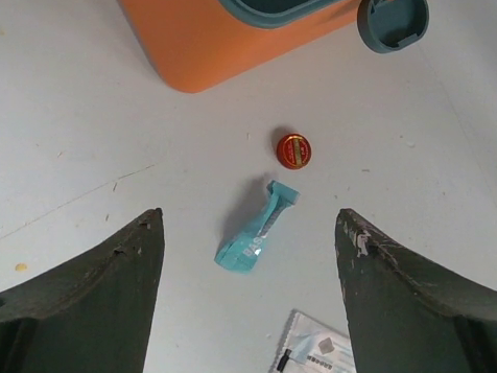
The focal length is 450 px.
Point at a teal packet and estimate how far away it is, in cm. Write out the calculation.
Pixel: (238, 253)
Endpoints: (228, 270), (285, 185)
Span in pixels = sqrt((285 - 228)^2 + (270 - 185)^2) = 102 px
True span: about 6.9 cm
Distance = focal length * true span / span in pixels = 450 * 6.9 / 102 = 30.4 cm
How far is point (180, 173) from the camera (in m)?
0.299
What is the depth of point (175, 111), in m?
0.304
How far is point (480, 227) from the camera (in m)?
0.404
